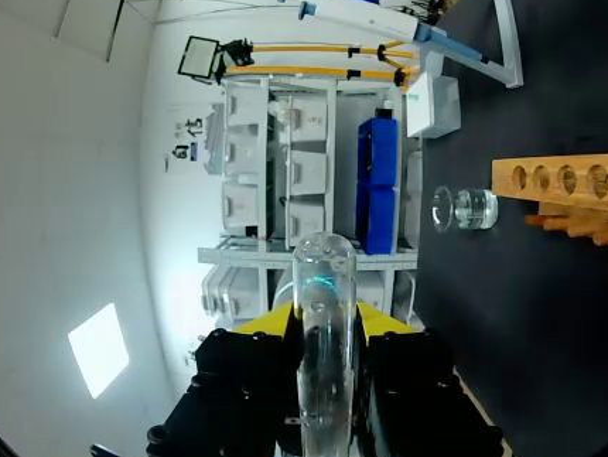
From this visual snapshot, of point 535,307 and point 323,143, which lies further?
point 323,143

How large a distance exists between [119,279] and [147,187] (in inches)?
33.72

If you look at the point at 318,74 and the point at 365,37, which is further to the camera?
the point at 365,37

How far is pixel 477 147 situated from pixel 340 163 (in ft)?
6.33

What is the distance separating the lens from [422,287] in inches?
26.83

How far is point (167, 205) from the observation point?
244.5 cm

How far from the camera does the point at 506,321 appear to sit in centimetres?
32.2

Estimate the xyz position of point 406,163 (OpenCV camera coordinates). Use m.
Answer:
(0.748, -0.470, 2.057)

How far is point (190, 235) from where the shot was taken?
2.48 m

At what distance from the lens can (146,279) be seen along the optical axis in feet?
8.56

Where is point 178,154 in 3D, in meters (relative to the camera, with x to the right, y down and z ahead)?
(-1.082, -0.604, 2.348)

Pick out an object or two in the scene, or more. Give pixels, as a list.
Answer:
- glass beaker (461, 211)
- tube (323, 405)

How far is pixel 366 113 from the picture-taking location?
218.8 cm

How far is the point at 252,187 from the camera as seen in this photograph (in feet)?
6.09

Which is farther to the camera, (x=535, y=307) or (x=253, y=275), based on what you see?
(x=253, y=275)

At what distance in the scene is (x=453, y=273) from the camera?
50.9 centimetres

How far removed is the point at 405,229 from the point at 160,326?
2.52 meters

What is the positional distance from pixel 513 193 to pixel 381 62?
7.475 ft
